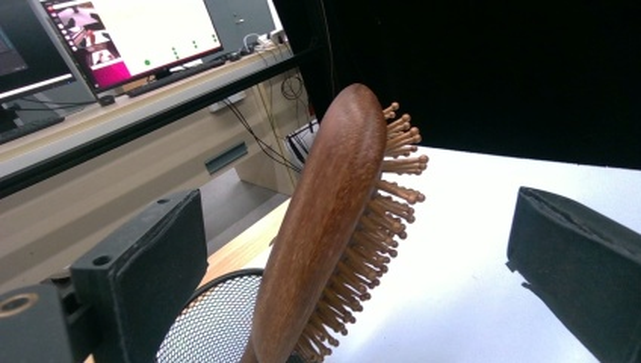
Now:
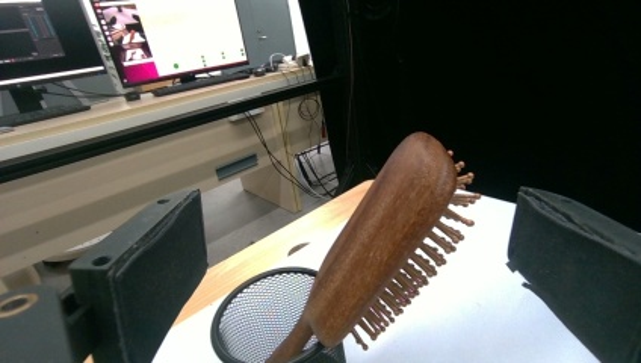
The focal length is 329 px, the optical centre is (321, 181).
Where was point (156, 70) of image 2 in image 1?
[127, 69]
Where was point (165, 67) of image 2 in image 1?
[136, 65]
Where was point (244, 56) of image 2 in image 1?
[217, 42]
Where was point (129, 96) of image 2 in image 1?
[103, 100]
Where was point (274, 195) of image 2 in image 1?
[271, 182]
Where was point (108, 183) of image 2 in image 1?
[95, 194]
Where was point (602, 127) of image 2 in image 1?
[601, 61]
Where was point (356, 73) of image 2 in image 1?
[333, 42]
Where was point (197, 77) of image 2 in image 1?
[172, 72]
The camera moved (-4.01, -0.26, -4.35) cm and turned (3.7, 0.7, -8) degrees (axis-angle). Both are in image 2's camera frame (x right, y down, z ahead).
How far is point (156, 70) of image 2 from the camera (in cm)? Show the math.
Match in image 1: (127, 69)
Lens distortion: small
Corrected for the turn = (127, 69) rotated by (-3.7, -0.7, 8) degrees = (142, 66)
Parallax in x = 142 − 156 = -14 px
Pixels from centre = 142 − 321 = -179 px
Depth = (focal length × move right − pixels from centre × move ahead) ÷ parallax = (329 × (-4.01) − (-179) × (-4.35)) ÷ (-14) = (-1319.29 − 778.65) ÷ (-14) = -2097.94 ÷ (-14) = 149.9 cm
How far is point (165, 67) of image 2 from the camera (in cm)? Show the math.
Match in image 1: (136, 65)
Lens distortion: small
Corrected for the turn = (136, 65) rotated by (-3.7, -0.7, 8) degrees = (151, 63)
Parallax in x = 151 − 165 = -14 px
Pixels from centre = 151 − 321 = -170 px
Depth = (focal length × move right − pixels from centre × move ahead) ÷ parallax = (329 × (-4.01) − (-170) × (-4.35)) ÷ (-14) = (-1319.29 − 739.5) ÷ (-14) = -2058.79 ÷ (-14) = 147.1 cm
